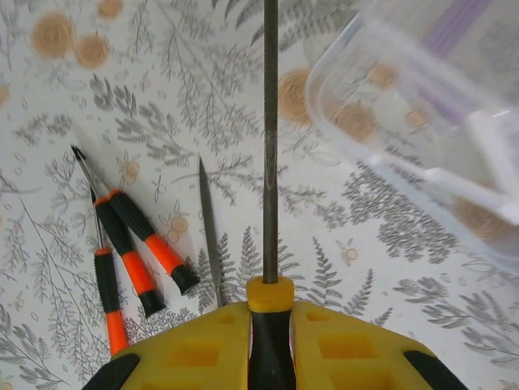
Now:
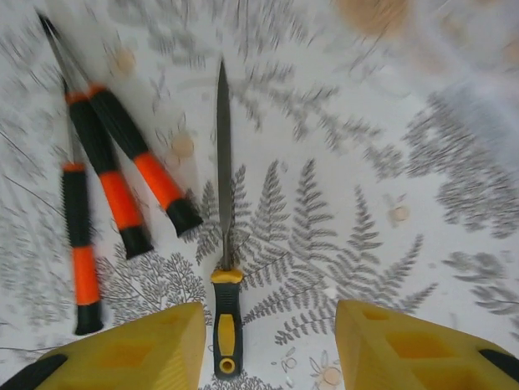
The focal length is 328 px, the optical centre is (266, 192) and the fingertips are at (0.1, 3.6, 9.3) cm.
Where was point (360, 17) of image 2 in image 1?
[296, 110]
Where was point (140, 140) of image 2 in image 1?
[148, 225]
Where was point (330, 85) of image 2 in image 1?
[281, 164]
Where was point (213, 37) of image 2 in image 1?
[192, 142]
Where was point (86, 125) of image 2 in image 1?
[108, 219]
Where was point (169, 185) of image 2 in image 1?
[172, 256]
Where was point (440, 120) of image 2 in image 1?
[367, 178]
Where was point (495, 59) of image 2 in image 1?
[400, 126]
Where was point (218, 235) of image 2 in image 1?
[213, 290]
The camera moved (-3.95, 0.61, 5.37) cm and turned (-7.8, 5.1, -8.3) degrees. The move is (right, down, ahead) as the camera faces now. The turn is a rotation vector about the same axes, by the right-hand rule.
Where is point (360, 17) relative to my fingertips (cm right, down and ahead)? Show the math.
Match in image 1: (296, 110)
Lens distortion: small
Corrected for the turn = (296, 110) rotated by (7.8, -5.1, 8.3) degrees = (283, 65)
Disparity in x = 283 - 360 = -77 px
Pixels from centre = 283 - 266 = 17 px
Depth = (focal length · move right - pixels from centre · move ahead) / disparity = (328 · (-3.95) - 17 · 5.37) / (-77) = (-1295.6 - 91.29) / (-77) = -1386.89 / (-77) = 18.0 cm
Right of the camera ≈ 5.3 cm
Down from the camera ≈ -9.7 cm
Offset = (right, down, depth) - fingertips = (5.3, -9.7, 18.0) - (0.1, 3.6, 9.3) = (5.2, -13.3, 8.7) cm
Would the fingertips close on that exact spot? no
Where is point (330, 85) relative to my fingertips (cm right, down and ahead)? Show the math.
Match in image 1: (281, 164)
Lens distortion: small
Corrected for the turn = (281, 164) rotated by (7.8, -5.1, 8.3) degrees = (259, 119)
Disparity in x = 259 - 330 = -71 px
Pixels from centre = 259 - 266 = -7 px
Depth = (focal length · move right - pixels from centre · move ahead) / disparity = (328 · (-3.95) - (-7) · 5.37) / (-71) = (-1295.6 - (-37.59)) / (-71) = -1258.01 / (-71) = 17.7 cm
Right of the camera = (x - centre x) · depth / focal length = (330 - 266) · 17.7 / 328 = 3.5 cm
Down from the camera = (y - centre y) · depth / focal length = (85 - 192) · 17.7 / 328 = -5.8 cm
Offset = (right, down, depth) - fingertips = (3.5, -5.8, 17.7) - (0.1, 3.6, 9.3) = (3.4, -9.4, 8.4) cm
Would the fingertips close on that exact spot? no
